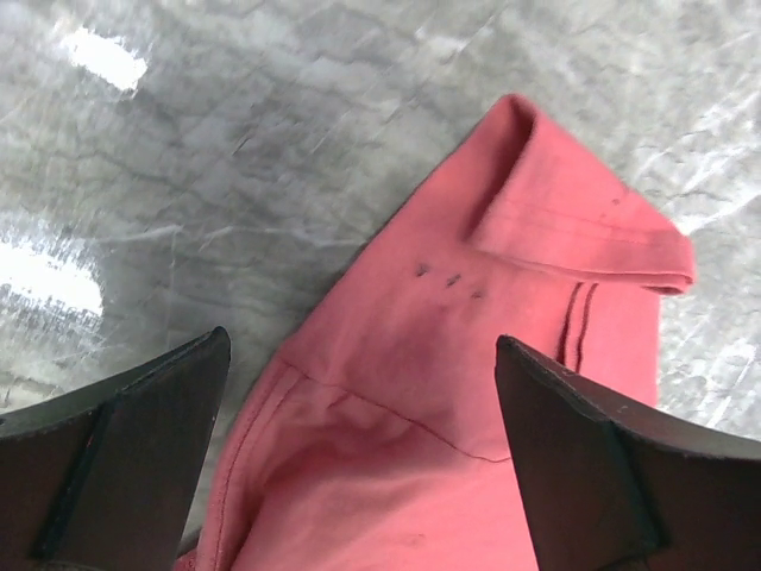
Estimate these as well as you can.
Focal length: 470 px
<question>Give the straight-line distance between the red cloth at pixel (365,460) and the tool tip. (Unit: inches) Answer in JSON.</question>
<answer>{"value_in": 2.0}</answer>
